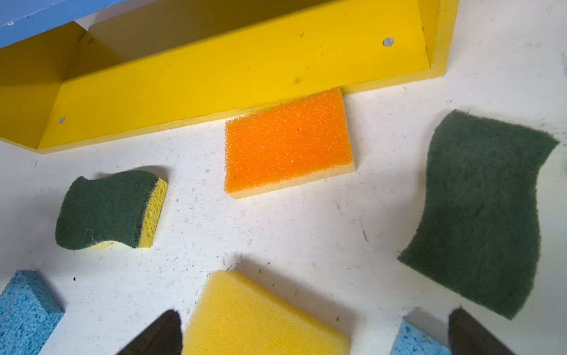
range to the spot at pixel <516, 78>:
18.9 cm
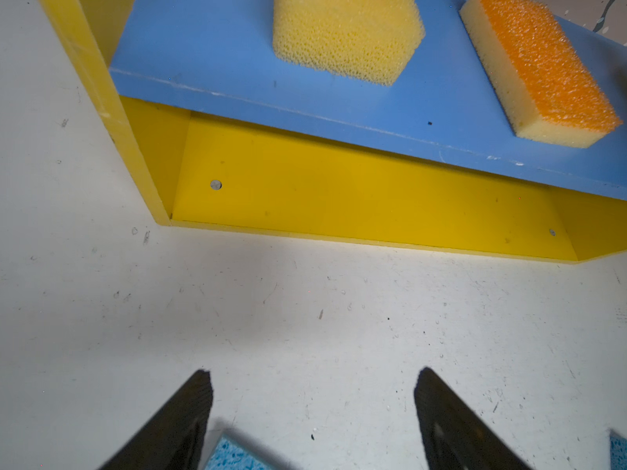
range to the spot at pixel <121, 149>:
13.7 cm
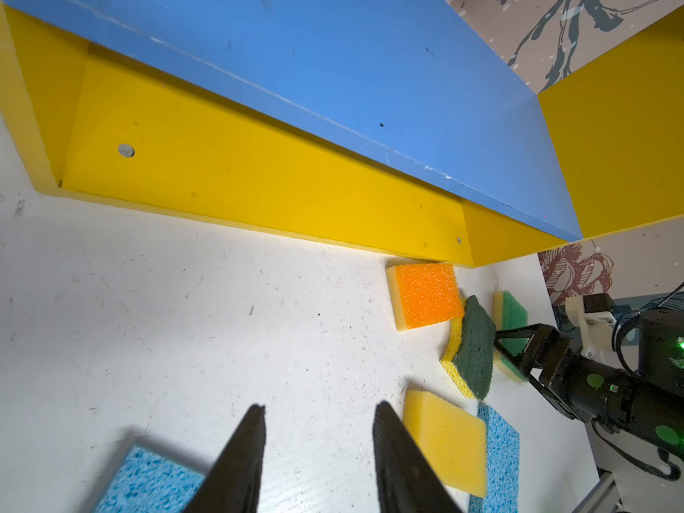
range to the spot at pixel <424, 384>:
34.7 cm
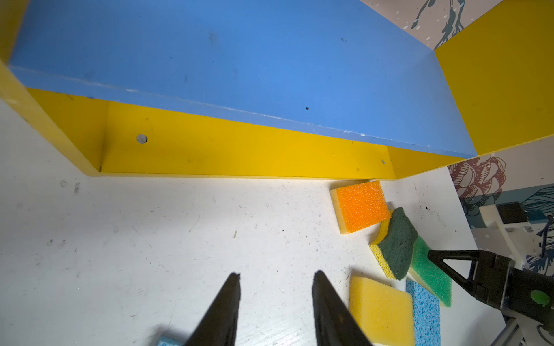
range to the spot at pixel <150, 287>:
18.6 cm
